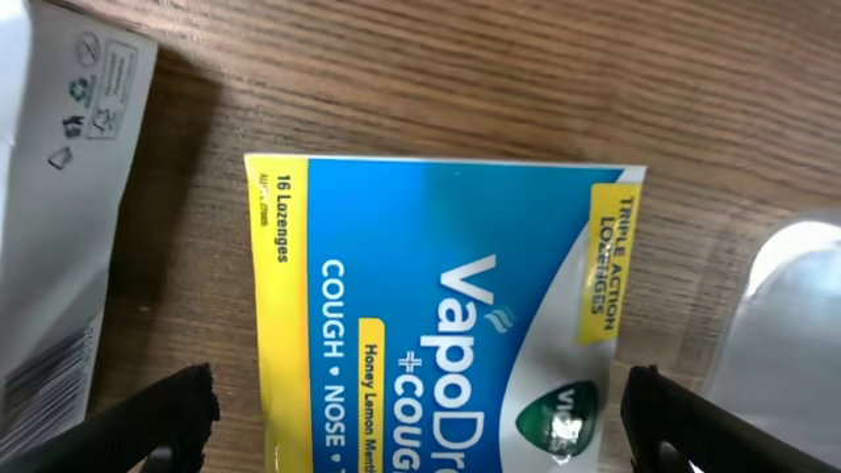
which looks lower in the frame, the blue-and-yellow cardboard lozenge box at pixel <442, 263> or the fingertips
the fingertips

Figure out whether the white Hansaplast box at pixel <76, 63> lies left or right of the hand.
left

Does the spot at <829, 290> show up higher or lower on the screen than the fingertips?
higher

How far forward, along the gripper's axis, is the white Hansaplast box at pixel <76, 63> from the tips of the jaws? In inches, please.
0.4

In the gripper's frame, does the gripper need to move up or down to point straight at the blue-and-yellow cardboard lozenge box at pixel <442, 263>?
up

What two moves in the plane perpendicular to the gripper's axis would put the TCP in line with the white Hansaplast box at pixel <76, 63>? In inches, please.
left: 2.4; up: 2.6

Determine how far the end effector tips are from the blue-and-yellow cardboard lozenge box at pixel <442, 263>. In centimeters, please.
3.0

